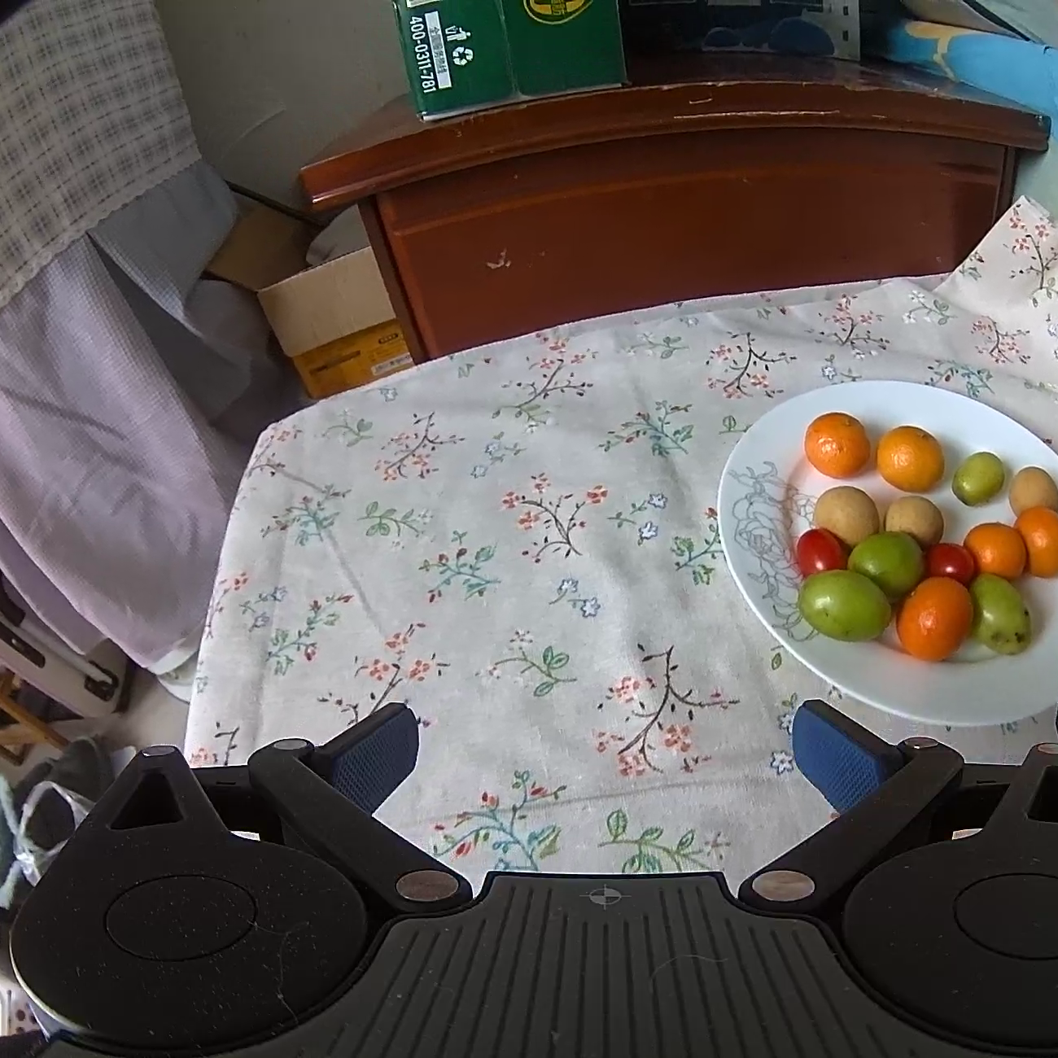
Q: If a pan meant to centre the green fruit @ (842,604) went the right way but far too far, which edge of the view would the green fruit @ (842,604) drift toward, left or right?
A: left
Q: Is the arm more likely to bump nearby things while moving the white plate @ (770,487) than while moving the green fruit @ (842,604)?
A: yes
